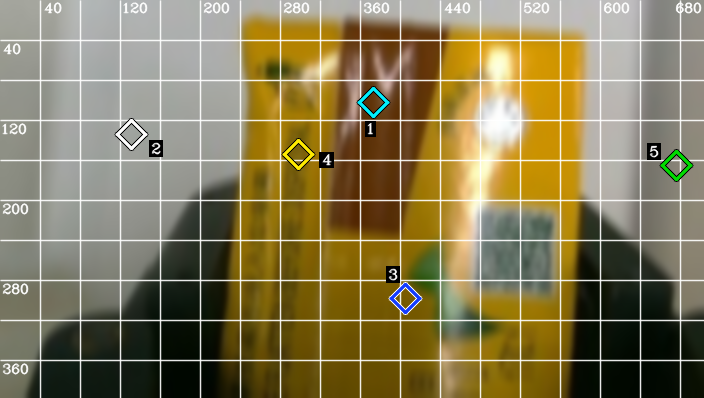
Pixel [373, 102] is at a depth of 7.2 centimetres.
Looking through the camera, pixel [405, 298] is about 7.1 centimetres away.
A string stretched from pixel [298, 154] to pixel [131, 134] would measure 12.4 centimetres.
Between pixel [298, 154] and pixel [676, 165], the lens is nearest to pixel [298, 154].
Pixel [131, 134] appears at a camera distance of 18.1 centimetres.
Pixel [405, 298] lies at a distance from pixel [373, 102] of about 2.3 centimetres.
